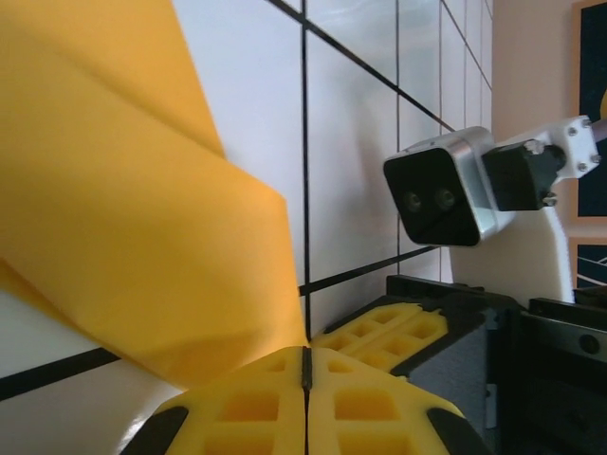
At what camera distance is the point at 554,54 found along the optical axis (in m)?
0.562

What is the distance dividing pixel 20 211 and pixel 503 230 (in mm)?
159

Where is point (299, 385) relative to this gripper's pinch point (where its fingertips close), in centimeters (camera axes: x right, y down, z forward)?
(-0.2, -0.4, -2.2)

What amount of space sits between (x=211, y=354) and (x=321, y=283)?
64 mm

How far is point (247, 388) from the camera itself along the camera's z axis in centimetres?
7.1

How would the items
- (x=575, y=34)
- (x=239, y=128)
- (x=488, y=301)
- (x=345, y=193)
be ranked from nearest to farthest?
1. (x=239, y=128)
2. (x=488, y=301)
3. (x=345, y=193)
4. (x=575, y=34)

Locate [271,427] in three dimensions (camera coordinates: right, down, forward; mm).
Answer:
(-5, 32, 59)

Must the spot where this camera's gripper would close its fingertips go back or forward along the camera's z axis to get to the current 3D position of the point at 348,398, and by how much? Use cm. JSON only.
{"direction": "back", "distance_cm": 2.2}

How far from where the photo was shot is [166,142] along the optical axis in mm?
88

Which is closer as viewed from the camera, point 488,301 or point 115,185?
point 115,185

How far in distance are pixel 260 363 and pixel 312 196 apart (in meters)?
0.078

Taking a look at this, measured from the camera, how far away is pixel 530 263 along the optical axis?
147 millimetres

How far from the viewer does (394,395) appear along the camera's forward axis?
6.9cm

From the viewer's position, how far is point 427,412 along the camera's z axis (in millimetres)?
63

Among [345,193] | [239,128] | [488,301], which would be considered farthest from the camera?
[345,193]

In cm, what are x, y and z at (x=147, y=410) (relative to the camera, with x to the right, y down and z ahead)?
(-3.6, 4.3, 8.7)

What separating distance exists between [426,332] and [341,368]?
2.46 inches

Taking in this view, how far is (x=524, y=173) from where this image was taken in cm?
13.1

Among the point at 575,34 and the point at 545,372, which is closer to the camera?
the point at 545,372

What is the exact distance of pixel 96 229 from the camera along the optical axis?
0.247 ft

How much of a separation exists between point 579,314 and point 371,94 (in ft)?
0.428

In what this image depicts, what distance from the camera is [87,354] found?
0.076 metres

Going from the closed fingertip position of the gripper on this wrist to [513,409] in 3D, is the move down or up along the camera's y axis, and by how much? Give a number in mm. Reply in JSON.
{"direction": "down", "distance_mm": 30}

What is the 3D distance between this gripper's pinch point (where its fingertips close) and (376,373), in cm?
2.3

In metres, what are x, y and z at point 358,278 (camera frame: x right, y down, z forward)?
(0.028, 0.023, 0.181)

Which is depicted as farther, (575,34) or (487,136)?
(575,34)

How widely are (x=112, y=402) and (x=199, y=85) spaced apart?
78 mm
